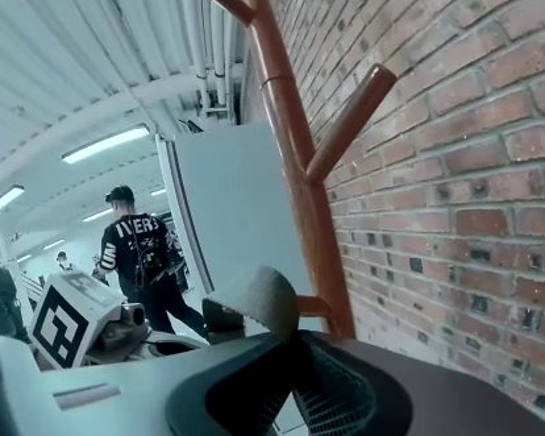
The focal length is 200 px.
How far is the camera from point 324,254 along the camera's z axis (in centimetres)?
15.3

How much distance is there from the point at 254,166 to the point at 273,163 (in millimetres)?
72

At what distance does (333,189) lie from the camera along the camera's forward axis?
0.77 metres

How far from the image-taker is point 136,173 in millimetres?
3902

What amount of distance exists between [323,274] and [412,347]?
62.6 centimetres

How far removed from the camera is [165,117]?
2.58 meters

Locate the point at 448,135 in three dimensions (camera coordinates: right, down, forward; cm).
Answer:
(31.6, -16.5, 27.4)

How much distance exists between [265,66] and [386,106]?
0.40 meters

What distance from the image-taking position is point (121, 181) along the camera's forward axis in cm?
390.3

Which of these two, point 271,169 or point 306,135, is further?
point 271,169

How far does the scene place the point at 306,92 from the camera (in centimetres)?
76.8

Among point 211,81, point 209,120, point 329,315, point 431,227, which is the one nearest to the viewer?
point 329,315

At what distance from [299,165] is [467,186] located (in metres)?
0.34

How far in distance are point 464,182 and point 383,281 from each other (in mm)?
420

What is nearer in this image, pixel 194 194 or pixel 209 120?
pixel 194 194

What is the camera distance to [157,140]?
67.9cm

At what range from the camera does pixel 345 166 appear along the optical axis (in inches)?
25.53

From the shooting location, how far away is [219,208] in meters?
0.72

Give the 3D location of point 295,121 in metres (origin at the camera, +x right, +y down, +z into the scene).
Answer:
(0.017, -0.078, 0.154)

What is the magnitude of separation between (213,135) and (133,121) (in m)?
2.61

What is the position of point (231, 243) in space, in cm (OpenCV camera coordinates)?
(-15.3, 9.0, 72.3)

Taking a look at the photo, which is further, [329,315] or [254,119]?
[254,119]

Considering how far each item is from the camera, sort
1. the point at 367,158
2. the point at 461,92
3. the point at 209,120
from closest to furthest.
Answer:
the point at 461,92 < the point at 367,158 < the point at 209,120
